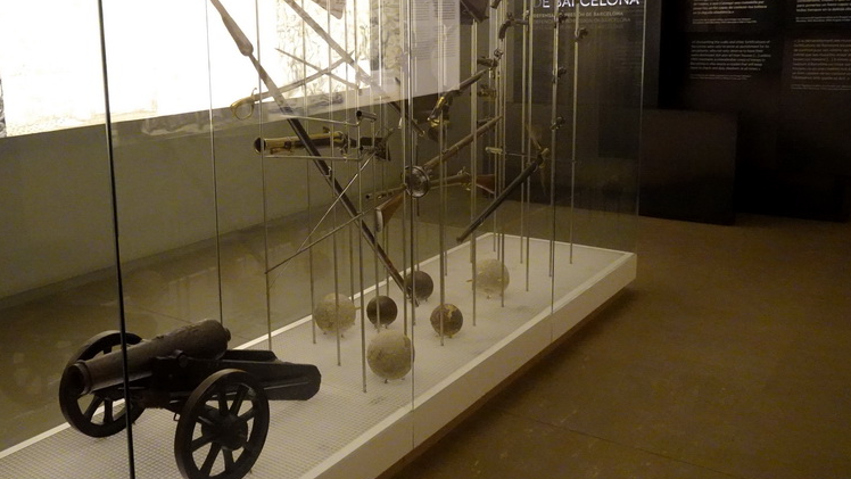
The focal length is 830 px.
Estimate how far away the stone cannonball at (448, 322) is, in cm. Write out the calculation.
Edges: (446, 303), (446, 338)
Physical size: about 11.0 cm
Apparent size = 338 - 303 = 35 px
Distance from the camera = focal length * physical size / apparent size = 830 * 11.0 / 35 = 260.9 cm
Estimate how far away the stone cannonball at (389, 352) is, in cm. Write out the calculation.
Edges: (389, 329), (389, 381)
Physical size: about 14.3 cm
Apparent size = 381 - 329 = 52 px
Distance from the camera = focal length * physical size / apparent size = 830 * 14.3 / 52 = 228.2 cm
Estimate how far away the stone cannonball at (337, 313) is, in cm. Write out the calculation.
Edges: (312, 313), (356, 313)
Physical size: about 12.4 cm
Apparent size = 356 - 312 = 44 px
Distance from the camera = focal length * physical size / apparent size = 830 * 12.4 / 44 = 233.9 cm
